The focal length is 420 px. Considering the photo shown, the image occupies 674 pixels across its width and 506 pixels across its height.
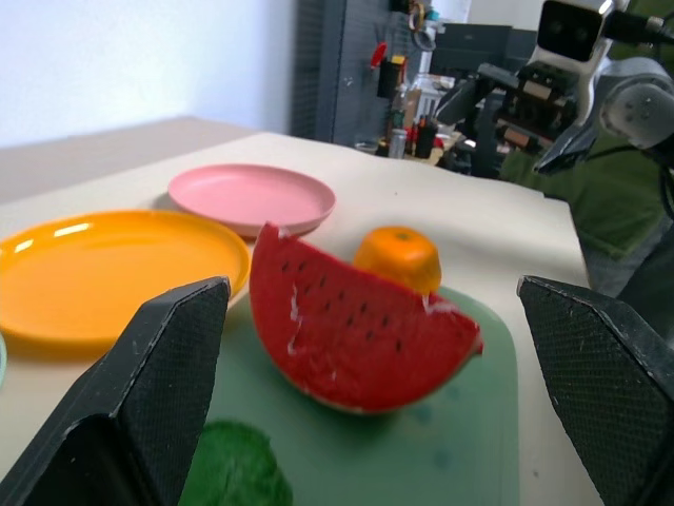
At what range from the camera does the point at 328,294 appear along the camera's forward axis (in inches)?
9.43

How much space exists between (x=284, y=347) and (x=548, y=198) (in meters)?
0.676

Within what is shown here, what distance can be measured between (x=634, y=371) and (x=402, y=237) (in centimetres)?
27.1

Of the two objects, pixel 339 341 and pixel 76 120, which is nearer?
pixel 339 341

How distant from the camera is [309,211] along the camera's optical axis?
49.5 cm

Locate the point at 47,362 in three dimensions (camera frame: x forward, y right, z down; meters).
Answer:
(0.246, -0.173, 0.064)

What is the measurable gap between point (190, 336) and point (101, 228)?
0.374 m

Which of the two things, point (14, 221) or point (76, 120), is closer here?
point (14, 221)

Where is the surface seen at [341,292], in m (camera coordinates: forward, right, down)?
(0.236, 0.003, 0.021)

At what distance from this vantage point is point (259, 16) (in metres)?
1.022

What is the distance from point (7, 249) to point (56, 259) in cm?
3.4

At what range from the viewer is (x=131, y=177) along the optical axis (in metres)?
0.560

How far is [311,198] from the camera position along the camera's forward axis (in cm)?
52.9

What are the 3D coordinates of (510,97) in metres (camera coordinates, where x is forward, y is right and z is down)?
(0.322, 0.136, -0.123)

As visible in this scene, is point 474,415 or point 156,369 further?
point 474,415

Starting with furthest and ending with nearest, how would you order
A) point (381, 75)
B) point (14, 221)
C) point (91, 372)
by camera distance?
point (381, 75) > point (14, 221) > point (91, 372)

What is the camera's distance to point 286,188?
0.558m

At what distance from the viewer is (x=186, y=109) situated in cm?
92.5

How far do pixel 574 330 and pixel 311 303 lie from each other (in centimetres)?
17.7

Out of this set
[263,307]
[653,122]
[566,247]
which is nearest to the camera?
[263,307]

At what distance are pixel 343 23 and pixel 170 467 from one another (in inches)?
45.25

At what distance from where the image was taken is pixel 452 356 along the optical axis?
0.199 meters

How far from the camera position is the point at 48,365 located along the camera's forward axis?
24.4 cm
